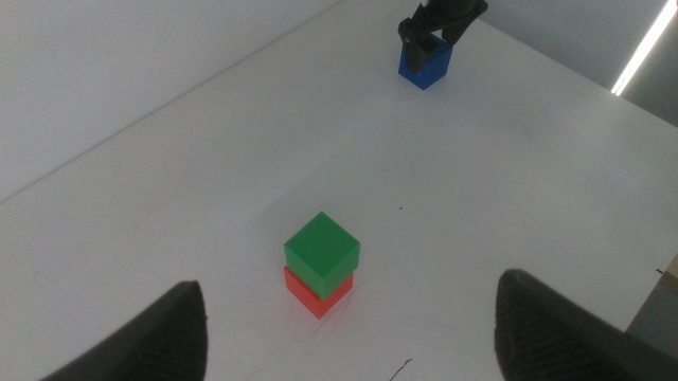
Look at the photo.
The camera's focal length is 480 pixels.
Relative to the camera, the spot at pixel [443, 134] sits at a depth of 67.4 cm.
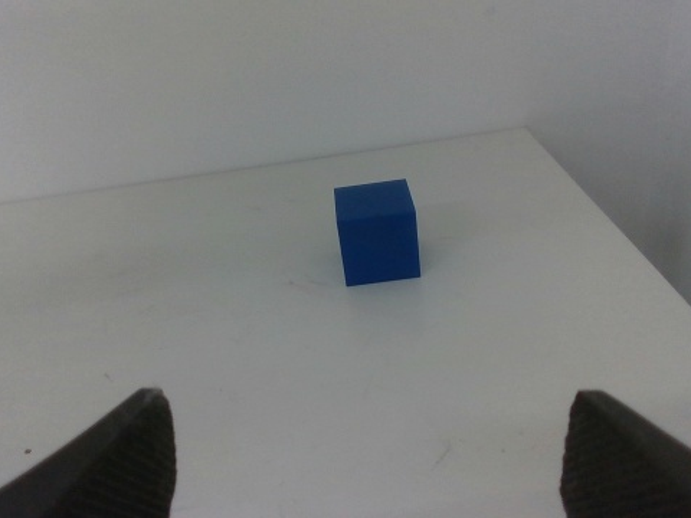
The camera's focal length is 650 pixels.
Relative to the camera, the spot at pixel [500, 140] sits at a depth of 62.7 cm.
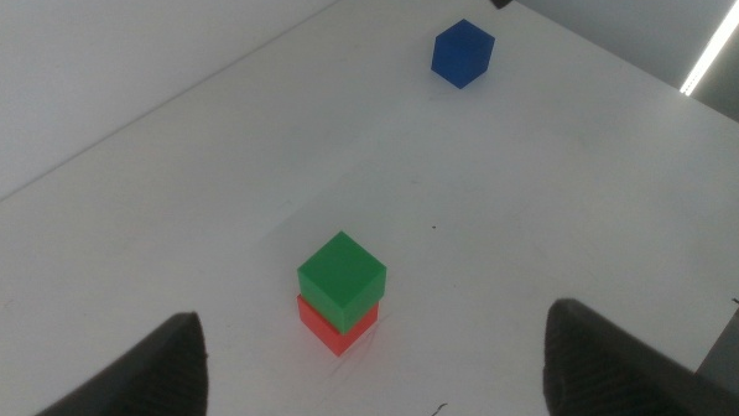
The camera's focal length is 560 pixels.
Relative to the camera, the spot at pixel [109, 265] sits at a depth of 56.8 cm.
